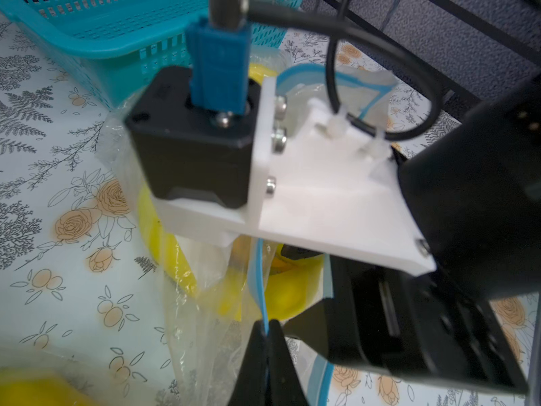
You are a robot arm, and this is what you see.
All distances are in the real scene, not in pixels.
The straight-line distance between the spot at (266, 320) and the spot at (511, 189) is 3.5 inches.
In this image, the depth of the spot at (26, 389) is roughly 4.7 inches.
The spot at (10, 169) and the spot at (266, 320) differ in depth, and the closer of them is the spot at (266, 320).
